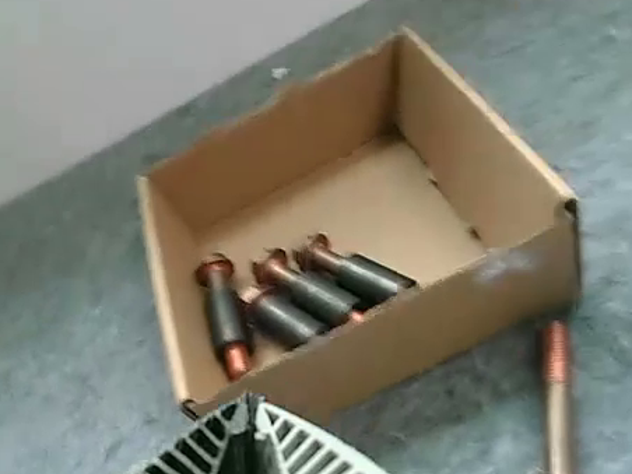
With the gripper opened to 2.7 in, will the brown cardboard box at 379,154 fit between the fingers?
no
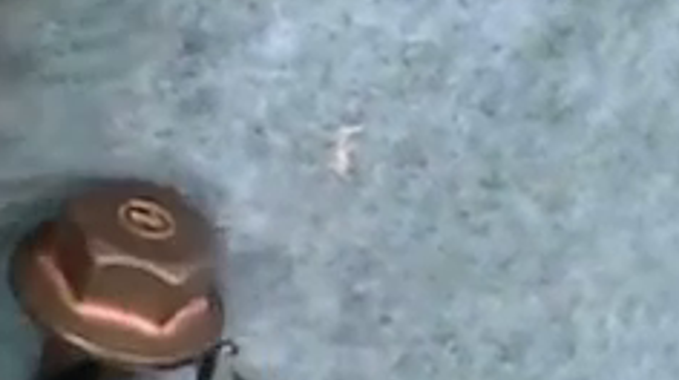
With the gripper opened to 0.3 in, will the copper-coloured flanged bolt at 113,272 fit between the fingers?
no
